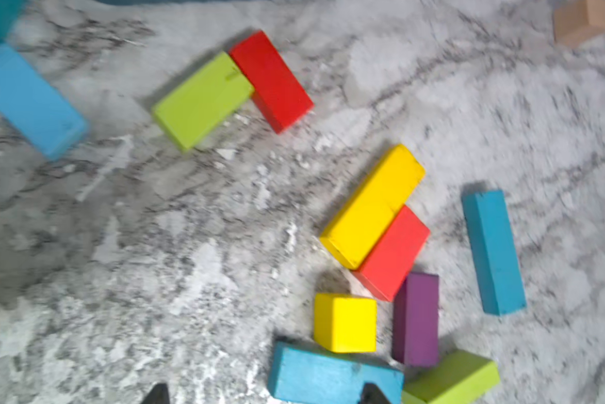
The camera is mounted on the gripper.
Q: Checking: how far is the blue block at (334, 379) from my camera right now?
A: About 21.4 cm.
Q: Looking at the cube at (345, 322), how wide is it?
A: About 3.7 cm.
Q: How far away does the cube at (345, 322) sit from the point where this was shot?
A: About 20.4 cm.
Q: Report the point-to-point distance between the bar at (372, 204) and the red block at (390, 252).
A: About 3.3 cm.
